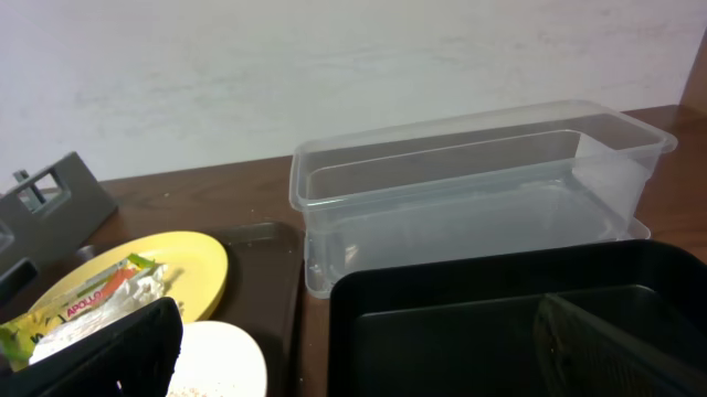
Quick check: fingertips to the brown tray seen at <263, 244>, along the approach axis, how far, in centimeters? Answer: 27.8 cm.
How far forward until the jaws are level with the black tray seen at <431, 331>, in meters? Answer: 0.141 m.
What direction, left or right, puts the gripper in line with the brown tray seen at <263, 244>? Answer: Left.
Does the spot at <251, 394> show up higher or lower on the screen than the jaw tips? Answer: Lower.
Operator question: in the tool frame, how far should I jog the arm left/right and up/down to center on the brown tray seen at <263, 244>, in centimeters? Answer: Left: 10.1 cm, then down: 14.8 cm.
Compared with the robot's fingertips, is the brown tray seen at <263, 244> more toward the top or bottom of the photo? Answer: Top.
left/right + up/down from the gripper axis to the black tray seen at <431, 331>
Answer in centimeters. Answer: Right: 6.3 cm, then down: 14.2 cm.
